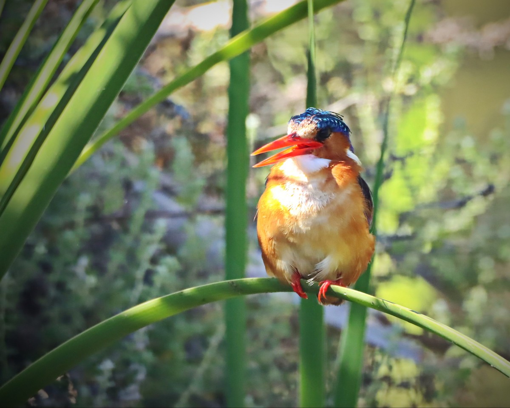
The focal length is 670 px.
Point (94, 105) lies at roughly 24.8 centimetres from the camera.
The kingfisher located at (315, 207) lies at roughly 27.7 centimetres from the camera.
Point (58, 173) lies at roughly 25.0 centimetres from the camera.
